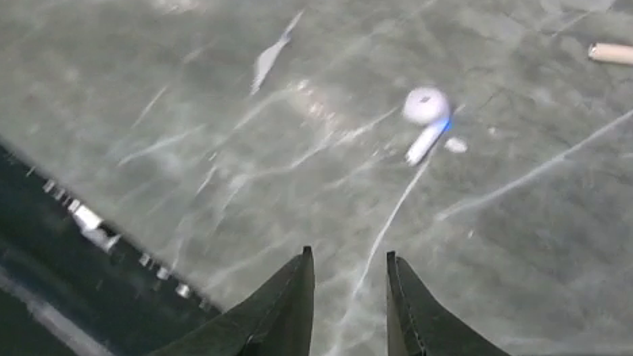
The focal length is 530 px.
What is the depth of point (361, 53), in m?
0.217
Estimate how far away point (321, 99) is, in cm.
22.6
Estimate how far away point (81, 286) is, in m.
0.276
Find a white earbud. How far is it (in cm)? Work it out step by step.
Position in the image: (428, 106)
Edges: (425, 87), (429, 150)
Size in the image = √((429 - 425)² + (150 - 87)²) = 63 px
Physical size ≈ 2.6 cm
Depth = focal length · physical size / size in the image = 530 · 2.6 / 63 = 21.9 cm
